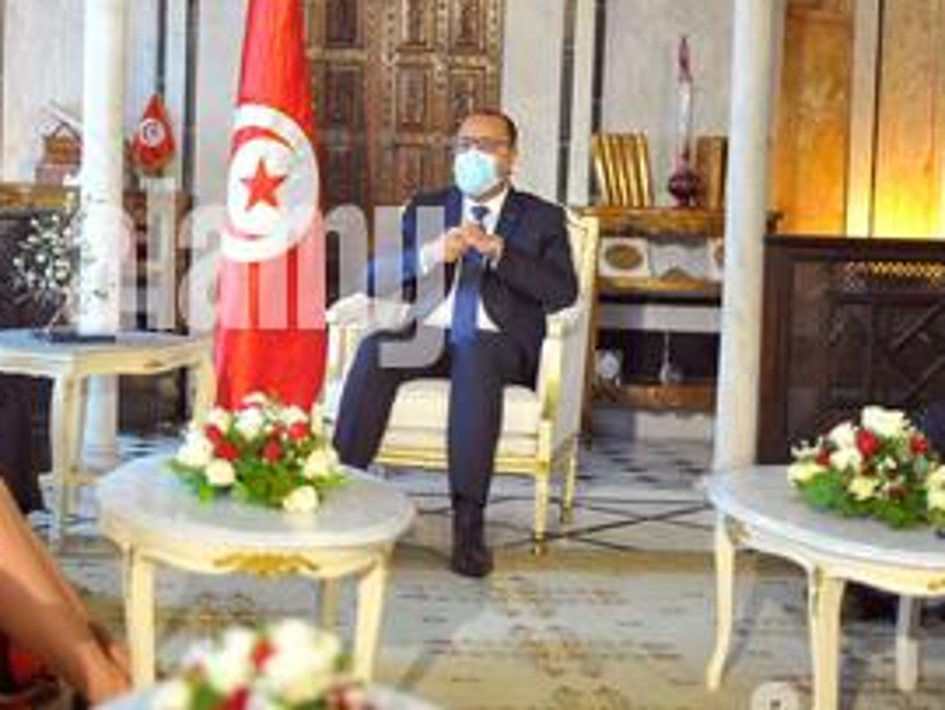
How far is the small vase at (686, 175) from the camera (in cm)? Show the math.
Edge pixels: (684, 151), (686, 208)
Actual span ≈ 31.9 cm
Span in the image = sqrt((686 - 684)^2 + (208 - 151)^2) = 57 px
Focal length ≈ 1890 px
Depth = focal length * actual span / span in the image = 1890 * 31.9 / 57 = 1057.7 cm
